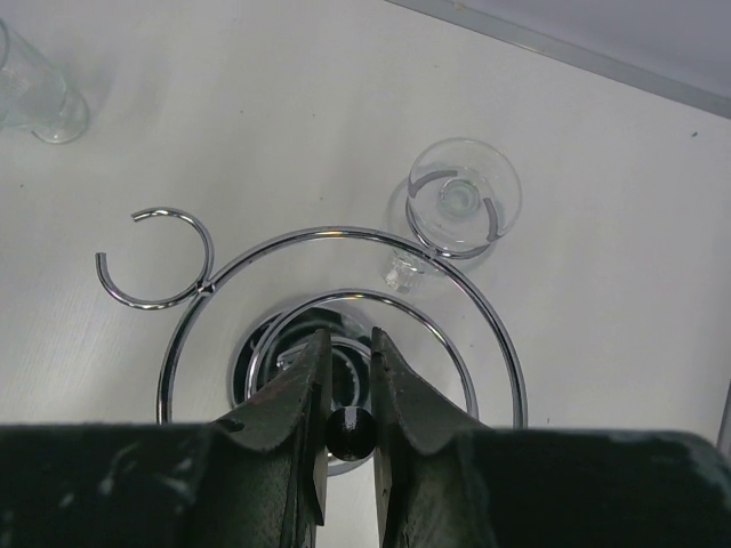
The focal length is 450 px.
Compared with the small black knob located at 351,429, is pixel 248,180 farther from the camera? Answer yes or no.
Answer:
Yes.
